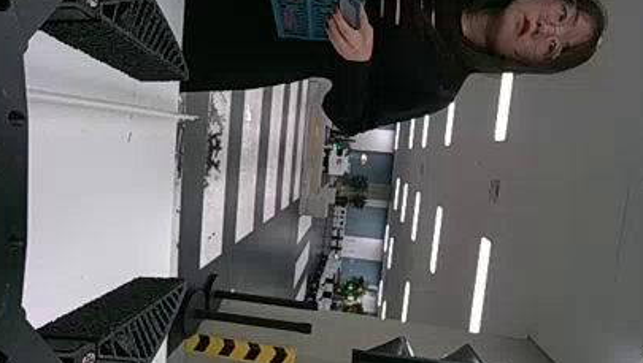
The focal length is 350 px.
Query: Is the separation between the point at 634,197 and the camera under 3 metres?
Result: Yes.
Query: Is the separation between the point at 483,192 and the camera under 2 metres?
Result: No.
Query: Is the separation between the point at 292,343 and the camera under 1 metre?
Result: No.
